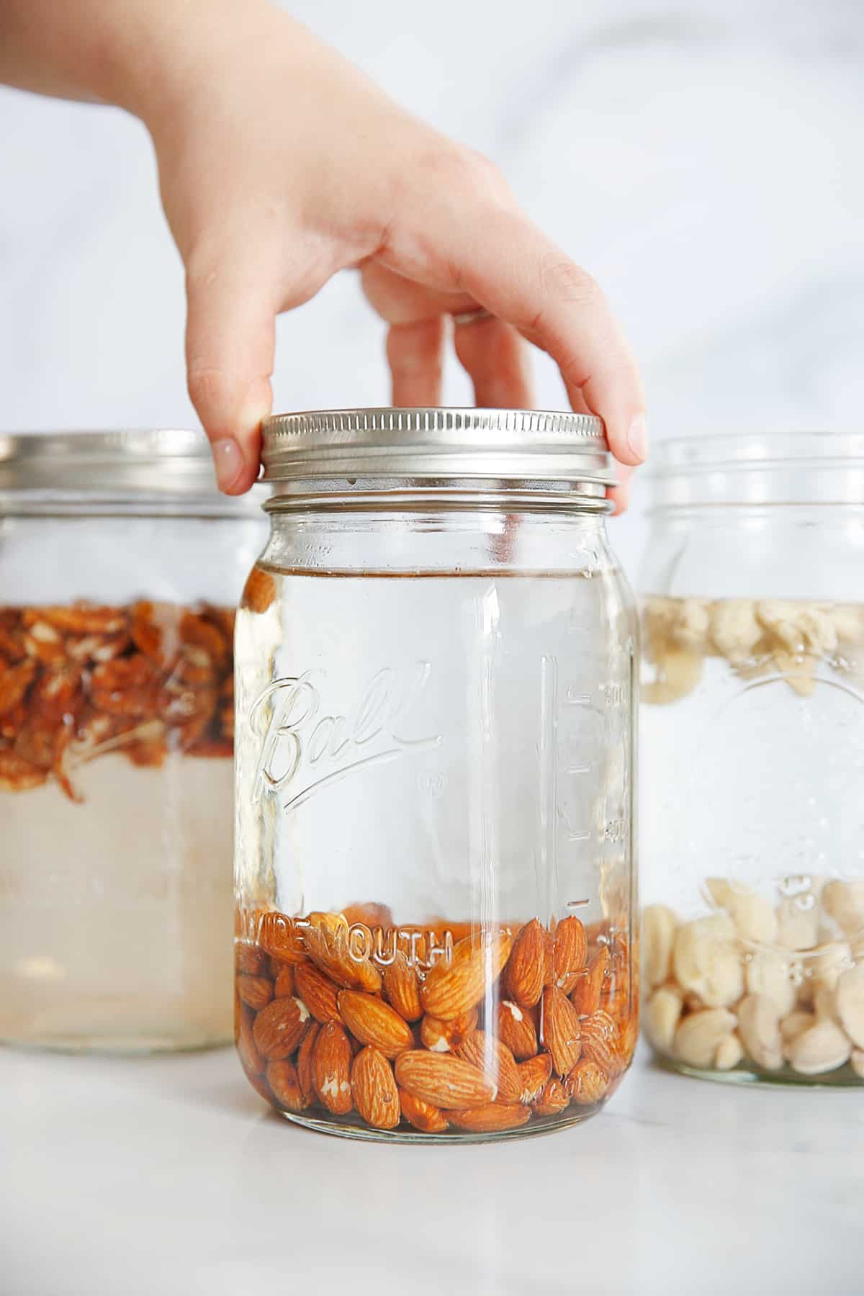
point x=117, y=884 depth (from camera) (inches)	24.7
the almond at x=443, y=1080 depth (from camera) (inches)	20.9
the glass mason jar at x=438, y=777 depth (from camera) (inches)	21.5
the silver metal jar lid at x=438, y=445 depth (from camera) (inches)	21.0
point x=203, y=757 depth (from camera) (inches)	24.9
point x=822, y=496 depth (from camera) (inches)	24.0
